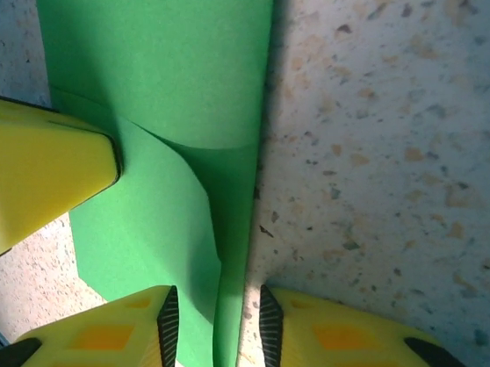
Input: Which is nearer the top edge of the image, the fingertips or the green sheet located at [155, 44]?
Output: the green sheet located at [155, 44]
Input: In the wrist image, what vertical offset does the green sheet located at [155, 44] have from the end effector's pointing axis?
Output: 6.3 cm up
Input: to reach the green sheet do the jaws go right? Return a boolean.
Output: false
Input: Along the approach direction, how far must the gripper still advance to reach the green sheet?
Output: 2.5 cm
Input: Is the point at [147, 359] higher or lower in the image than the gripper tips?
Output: lower
